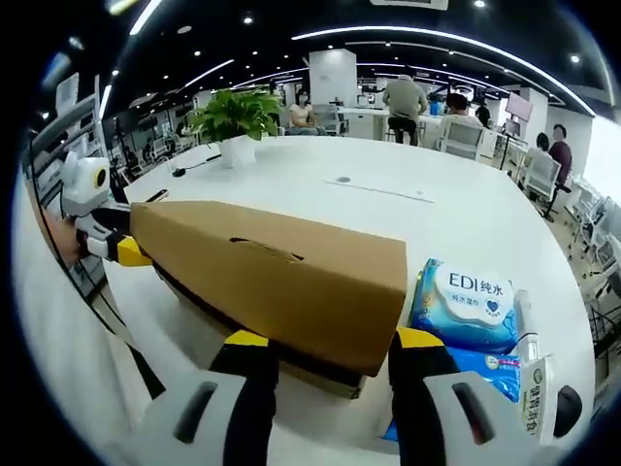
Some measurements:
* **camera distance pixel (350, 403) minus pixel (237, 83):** -462 centimeters.
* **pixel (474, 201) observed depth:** 45 centimeters.
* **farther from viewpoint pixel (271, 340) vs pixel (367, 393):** Pixel (367, 393).
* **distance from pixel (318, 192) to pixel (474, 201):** 43 centimeters.
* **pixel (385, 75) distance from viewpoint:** 426 centimeters.
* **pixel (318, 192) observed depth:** 49 centimeters.
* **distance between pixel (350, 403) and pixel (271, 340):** 15 centimeters.
